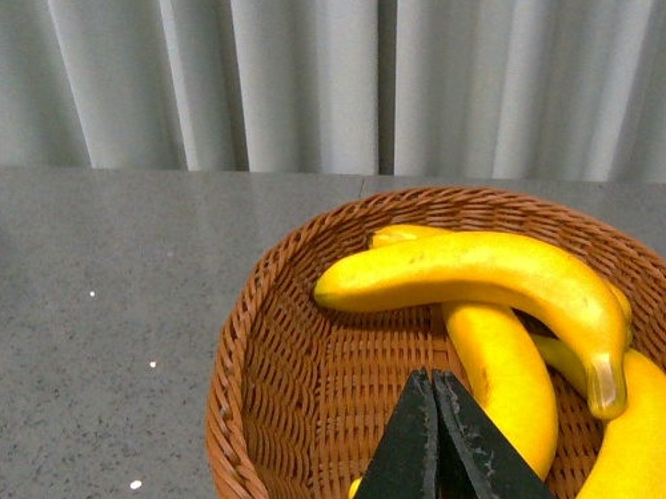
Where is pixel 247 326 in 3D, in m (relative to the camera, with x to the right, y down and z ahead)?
(-0.044, 0.041, 0.280)

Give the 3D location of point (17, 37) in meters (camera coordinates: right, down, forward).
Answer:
(-0.367, -0.248, 0.648)

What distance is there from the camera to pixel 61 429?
12.09 inches

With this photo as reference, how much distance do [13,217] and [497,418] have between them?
0.523 m

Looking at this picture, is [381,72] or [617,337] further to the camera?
[381,72]

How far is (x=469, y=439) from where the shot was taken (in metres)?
0.074

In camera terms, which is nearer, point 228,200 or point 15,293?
point 15,293

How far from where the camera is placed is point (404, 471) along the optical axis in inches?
2.71

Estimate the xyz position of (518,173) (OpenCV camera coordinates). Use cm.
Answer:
(22.1, -9.0, 62.0)

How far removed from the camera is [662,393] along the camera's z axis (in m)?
0.241

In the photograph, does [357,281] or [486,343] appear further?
[357,281]

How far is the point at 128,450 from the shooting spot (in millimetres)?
292

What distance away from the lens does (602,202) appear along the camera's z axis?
553 millimetres

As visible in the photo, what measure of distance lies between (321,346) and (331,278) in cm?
4.5

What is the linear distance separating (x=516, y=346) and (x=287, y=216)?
0.311 m

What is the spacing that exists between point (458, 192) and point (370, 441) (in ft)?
0.697

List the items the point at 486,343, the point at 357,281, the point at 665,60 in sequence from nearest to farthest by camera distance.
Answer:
1. the point at 486,343
2. the point at 357,281
3. the point at 665,60

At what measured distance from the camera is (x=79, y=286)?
438 mm

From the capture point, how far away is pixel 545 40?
54.0 centimetres

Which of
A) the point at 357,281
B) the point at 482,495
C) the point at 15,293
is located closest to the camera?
the point at 482,495

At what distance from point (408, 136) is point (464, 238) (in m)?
0.328

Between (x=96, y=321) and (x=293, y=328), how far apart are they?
0.536 ft

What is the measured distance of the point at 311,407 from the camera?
0.966 ft
